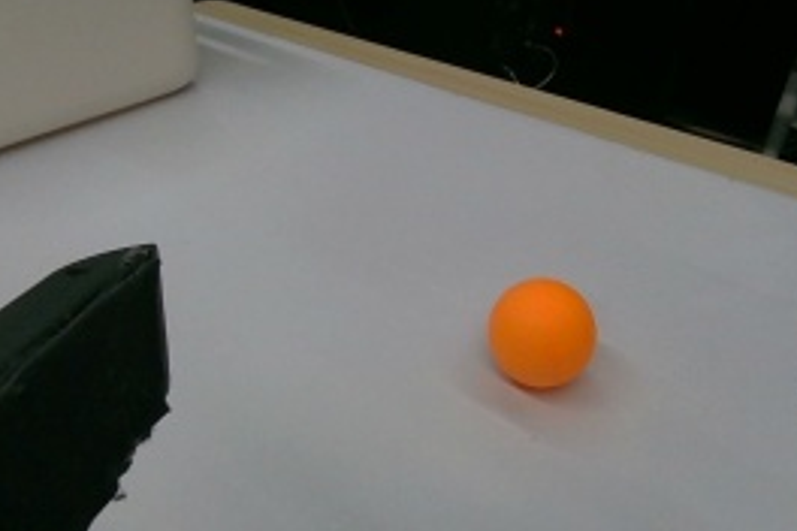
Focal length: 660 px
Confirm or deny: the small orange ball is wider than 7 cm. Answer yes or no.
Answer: no
